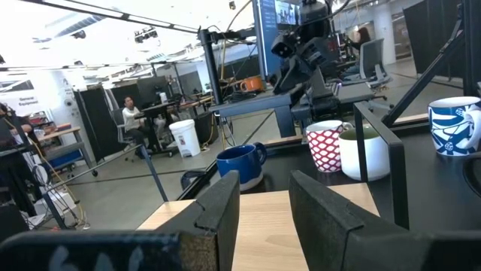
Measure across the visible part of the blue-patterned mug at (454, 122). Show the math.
Actual size ≈ 11.7 cm
Endpoints: (454, 97), (454, 155)
Size in the image = 155 − 97 = 58 px
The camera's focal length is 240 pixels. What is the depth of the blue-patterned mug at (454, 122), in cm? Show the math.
Distance = focal length × actual size ÷ size in the image = 240 × 11.7 ÷ 58 = 48.4 cm
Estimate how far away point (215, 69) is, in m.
1.19
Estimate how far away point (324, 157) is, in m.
0.55
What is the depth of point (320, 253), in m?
0.07
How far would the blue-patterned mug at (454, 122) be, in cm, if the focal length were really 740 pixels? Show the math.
Distance = focal length × actual size ÷ size in the image = 740 × 11.7 ÷ 58 = 149.3 cm
